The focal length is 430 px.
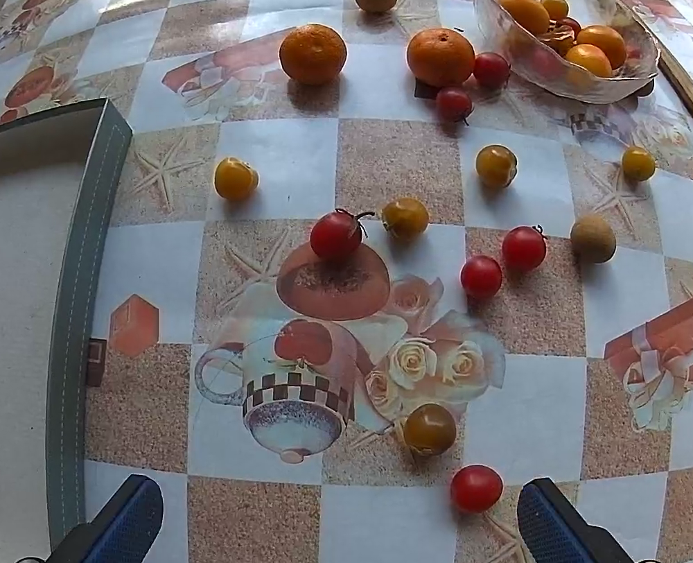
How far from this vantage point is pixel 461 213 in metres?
0.21

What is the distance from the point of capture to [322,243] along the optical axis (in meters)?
0.19

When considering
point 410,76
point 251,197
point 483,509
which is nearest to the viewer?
point 483,509

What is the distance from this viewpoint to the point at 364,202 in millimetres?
214

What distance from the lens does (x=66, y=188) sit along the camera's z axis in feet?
0.72

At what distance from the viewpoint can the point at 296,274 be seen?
8.05 inches

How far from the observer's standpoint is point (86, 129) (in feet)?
0.71

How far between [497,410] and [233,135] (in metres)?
0.20

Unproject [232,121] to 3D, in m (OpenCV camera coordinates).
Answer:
(-0.064, -0.094, 0.229)

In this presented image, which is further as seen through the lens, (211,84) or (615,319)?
(211,84)

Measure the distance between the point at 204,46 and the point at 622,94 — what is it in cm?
26.5

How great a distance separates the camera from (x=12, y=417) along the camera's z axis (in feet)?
0.59

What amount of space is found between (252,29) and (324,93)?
8.2 centimetres

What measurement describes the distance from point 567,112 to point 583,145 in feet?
0.08

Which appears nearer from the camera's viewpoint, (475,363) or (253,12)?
(475,363)

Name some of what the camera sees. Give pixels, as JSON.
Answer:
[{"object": "clear glass bowl", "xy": [563, 46]}]

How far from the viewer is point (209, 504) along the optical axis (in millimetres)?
176

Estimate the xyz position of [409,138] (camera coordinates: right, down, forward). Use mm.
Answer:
(34, -79, 225)
